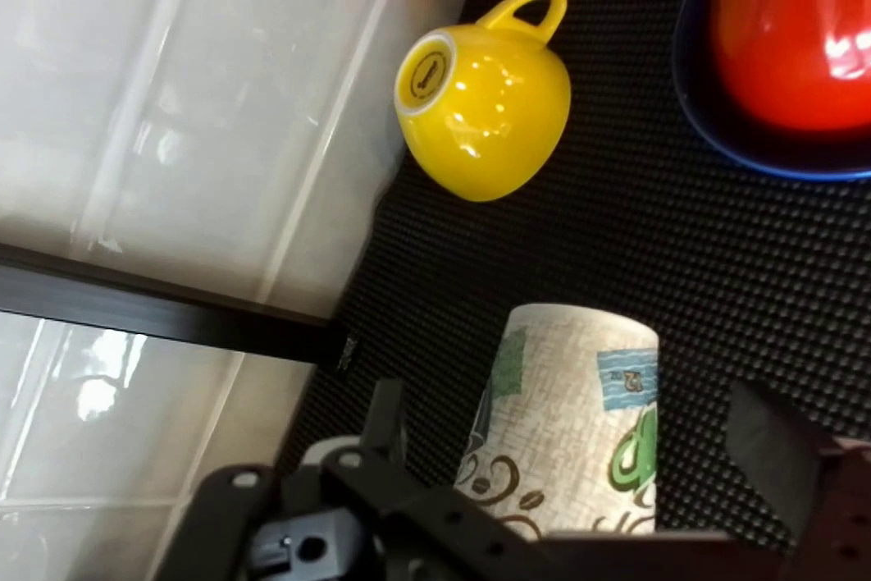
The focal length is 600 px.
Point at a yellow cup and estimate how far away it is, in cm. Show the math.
Location: (482, 91)
Opposite edges: (395, 105), (570, 96)
Span in the image = √((570 − 395)² + (105 − 96)²) = 175 px
Real span ≈ 8.4 cm
Depth = focal length × real span ÷ span in the image = 600 × 8.4 ÷ 175 = 28.8 cm
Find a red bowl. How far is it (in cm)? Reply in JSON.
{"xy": [836, 66], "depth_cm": 18.5}
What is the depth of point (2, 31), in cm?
25.6
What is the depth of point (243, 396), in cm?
40.3
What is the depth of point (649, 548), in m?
0.087
